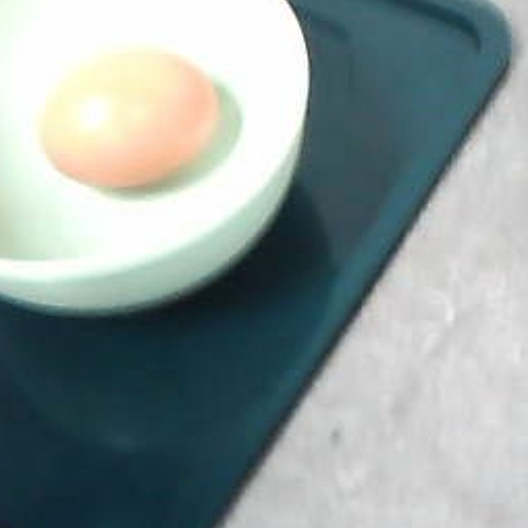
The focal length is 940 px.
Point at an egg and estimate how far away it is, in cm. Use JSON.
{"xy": [129, 119], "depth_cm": 29.8}
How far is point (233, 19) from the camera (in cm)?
31.4
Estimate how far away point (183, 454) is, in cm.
29.0
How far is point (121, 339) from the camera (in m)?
0.309
